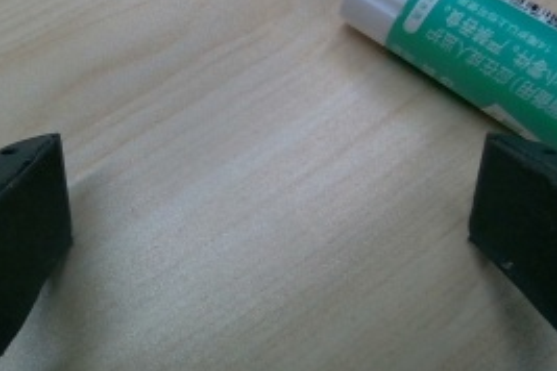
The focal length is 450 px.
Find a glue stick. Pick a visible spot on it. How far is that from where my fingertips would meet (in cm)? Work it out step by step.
Where the fingertips would meet: pixel (264, 155), depth ≈ 11.4 cm
Glue stick: pixel (551, 80), depth ≈ 9.6 cm
Ahead = object depth - fingertip depth = 9.6 - 11.4 = -1.8 cm
Right of the fingertips ≈ 6.0 cm
Down from the fingertips ≈ -1.7 cm
Distance = √(ahead² + right² + down²) = √((-1.8)² + 6.0² + (-1.7)²) = 6.5 cm
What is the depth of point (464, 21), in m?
0.104
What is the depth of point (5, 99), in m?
0.120
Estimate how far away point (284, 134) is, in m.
0.115
